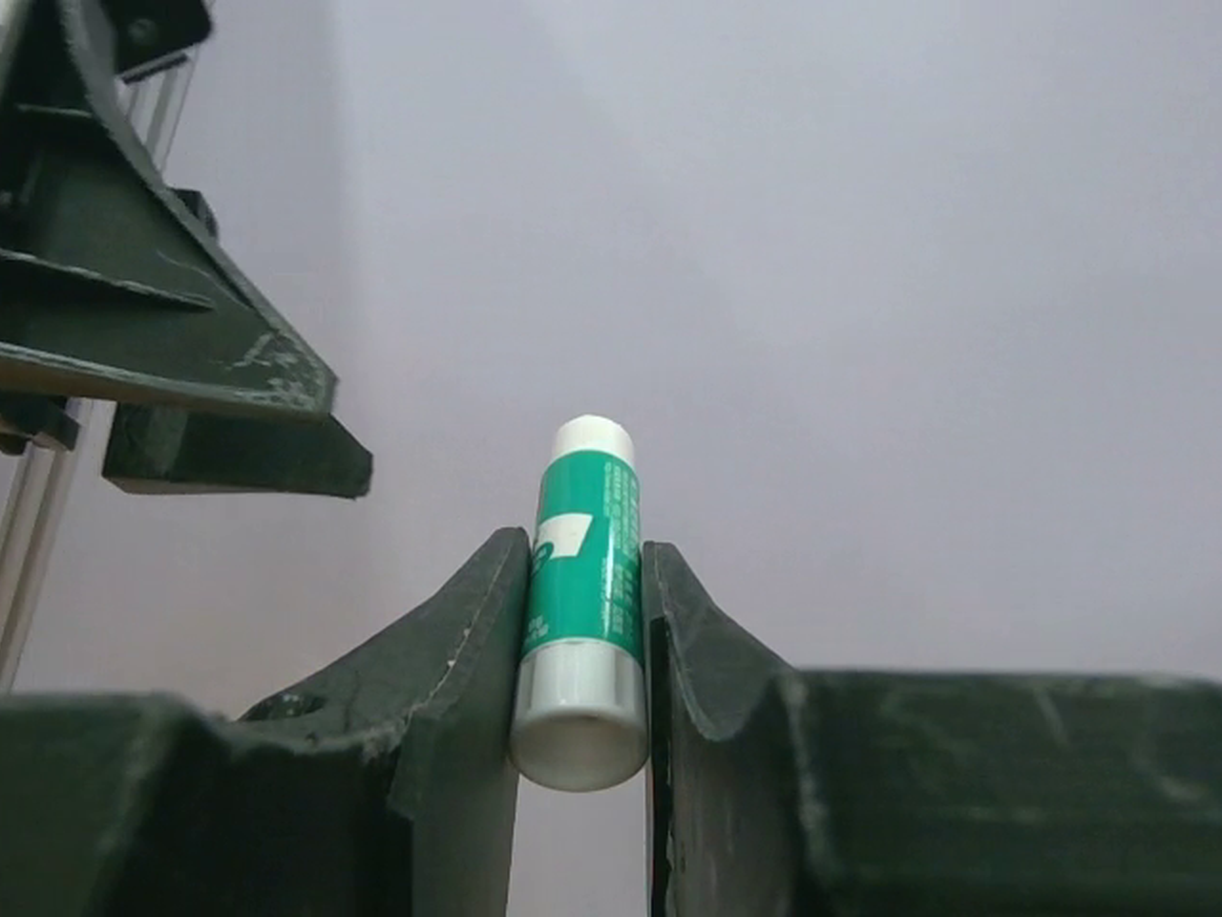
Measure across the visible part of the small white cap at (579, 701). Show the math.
Physical size: about 2.1 cm
Edges: (579, 639), (579, 791)
Apparent size = 791 - 639 = 152 px
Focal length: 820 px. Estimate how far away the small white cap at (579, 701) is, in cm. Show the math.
Depth = focal length * physical size / apparent size = 820 * 2.1 / 152 = 11.3 cm
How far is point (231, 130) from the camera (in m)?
0.655
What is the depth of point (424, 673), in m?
0.087
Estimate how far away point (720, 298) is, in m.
0.460
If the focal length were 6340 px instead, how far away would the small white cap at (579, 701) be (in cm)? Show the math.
Depth = focal length * physical size / apparent size = 6340 * 2.1 / 152 = 87.6 cm
